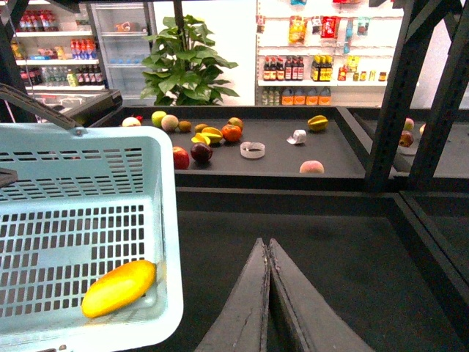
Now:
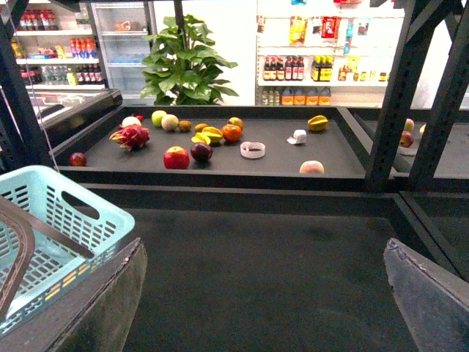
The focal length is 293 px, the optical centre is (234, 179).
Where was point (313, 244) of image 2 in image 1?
[313, 244]
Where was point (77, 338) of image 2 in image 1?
on the gripper
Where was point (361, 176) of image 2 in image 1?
[361, 176]
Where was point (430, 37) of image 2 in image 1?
[429, 36]
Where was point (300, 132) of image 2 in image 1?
[299, 132]
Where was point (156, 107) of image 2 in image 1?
[156, 107]
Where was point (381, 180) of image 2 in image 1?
[381, 180]
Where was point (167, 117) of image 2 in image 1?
[167, 118]
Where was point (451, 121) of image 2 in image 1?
[450, 120]
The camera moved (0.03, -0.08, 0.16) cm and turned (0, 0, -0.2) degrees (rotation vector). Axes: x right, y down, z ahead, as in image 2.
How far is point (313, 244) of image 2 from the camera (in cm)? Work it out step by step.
Match in image 1: (313, 244)
Lens distortion: small
With the camera's turn undone = (313, 244) rotated by (0, 0, 0.2) degrees = (313, 244)
Disparity in x = 313 − 313 = 0 px, too small to triangulate
Depth ≈ 72.6 cm
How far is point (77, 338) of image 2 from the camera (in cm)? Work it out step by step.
Match in image 1: it moves with the camera, so can't triangulate
Depth ≈ 6.4 cm
